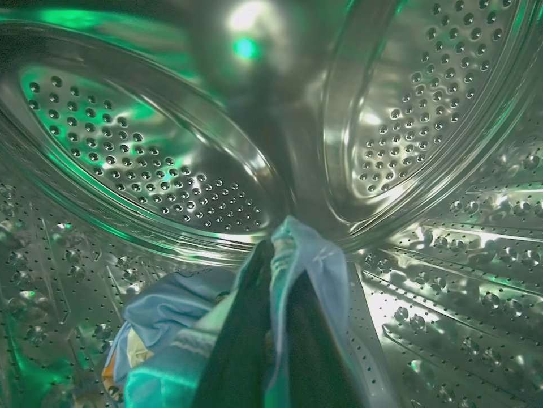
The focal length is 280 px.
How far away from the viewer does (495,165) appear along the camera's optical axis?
26.6 cm

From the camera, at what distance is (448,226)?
294 mm

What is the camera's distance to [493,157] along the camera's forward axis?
268mm

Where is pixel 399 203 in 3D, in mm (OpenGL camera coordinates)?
(157, 1, -333)

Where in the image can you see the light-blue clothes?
(312, 266)

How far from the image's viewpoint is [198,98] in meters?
0.247

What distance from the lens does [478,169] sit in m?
0.279

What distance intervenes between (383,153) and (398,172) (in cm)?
3.2

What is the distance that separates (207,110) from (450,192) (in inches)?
10.72

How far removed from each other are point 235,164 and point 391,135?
17.1 cm

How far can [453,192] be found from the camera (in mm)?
295

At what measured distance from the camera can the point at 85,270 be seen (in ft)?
0.905

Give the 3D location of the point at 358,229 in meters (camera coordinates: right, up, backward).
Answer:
(0.112, -0.033, -0.353)

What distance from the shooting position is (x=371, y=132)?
11.28 inches
